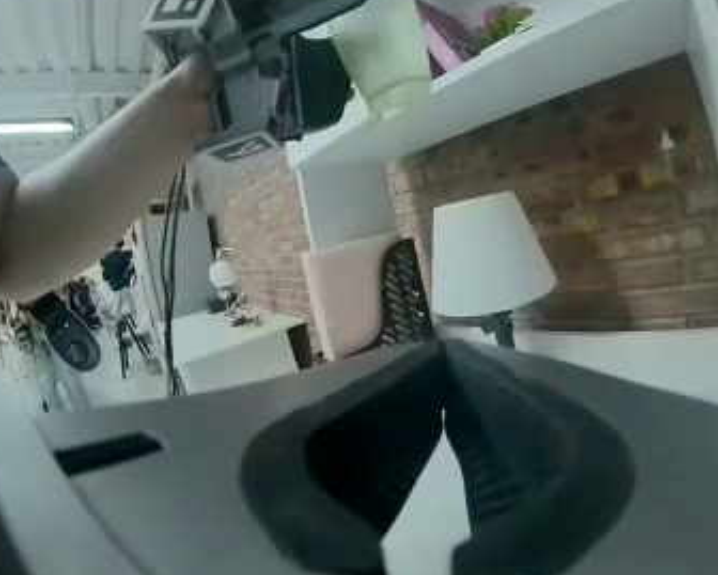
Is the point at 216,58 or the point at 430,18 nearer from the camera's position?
the point at 216,58

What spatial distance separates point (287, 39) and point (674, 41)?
0.448 meters

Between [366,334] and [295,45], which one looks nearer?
[295,45]

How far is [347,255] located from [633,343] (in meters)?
0.534

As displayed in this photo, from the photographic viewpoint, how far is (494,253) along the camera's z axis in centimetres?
43.0

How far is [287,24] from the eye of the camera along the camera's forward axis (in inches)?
6.98

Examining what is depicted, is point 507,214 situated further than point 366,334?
No

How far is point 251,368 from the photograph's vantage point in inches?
59.23

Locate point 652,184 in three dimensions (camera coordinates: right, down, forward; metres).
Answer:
(0.469, -0.138, 0.364)

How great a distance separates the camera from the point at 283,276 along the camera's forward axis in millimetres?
1680

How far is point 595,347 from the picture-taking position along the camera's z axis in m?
0.472

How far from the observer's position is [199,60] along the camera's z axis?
0.200 metres

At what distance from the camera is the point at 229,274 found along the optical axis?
5.313 feet

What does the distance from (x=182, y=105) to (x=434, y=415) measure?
0.262 m

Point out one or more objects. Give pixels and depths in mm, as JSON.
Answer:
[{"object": "white lamp", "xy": [492, 253], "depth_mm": 431}, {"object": "cup", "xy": [383, 48], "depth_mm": 195}]

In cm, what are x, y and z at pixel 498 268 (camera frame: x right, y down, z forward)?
(19.3, -2.0, 42.7)

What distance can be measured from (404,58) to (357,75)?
3.9 cm

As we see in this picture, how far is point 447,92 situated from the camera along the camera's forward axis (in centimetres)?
33.9
